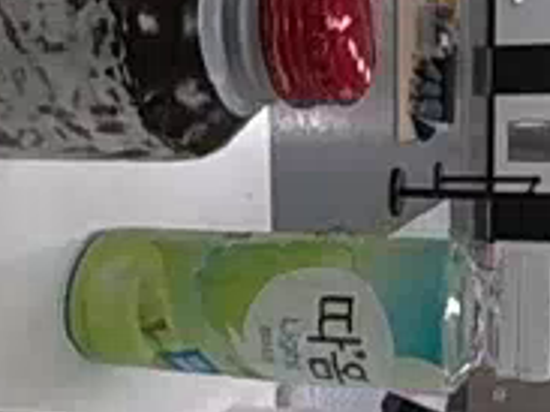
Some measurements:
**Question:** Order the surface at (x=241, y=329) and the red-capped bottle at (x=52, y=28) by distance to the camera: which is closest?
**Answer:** The closer one is the red-capped bottle at (x=52, y=28).

